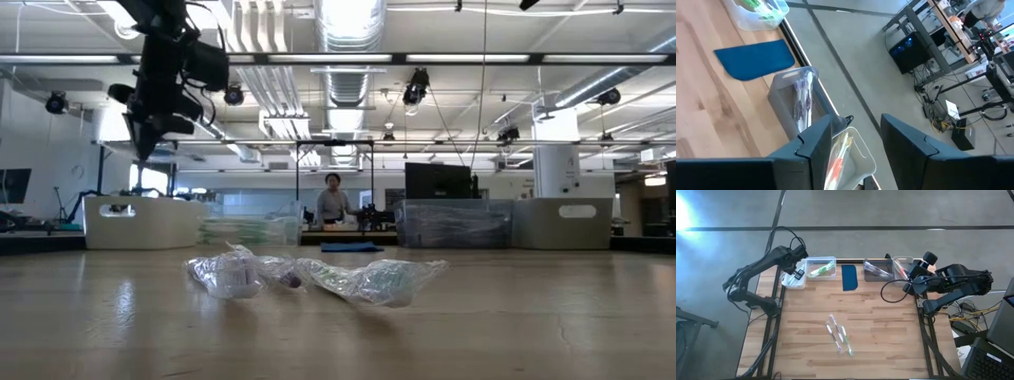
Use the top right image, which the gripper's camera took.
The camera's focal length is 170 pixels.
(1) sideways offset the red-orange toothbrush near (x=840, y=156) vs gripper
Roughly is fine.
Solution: Roughly 2 centimeters to the left.
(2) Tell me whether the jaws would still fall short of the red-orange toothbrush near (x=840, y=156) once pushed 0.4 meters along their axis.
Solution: No
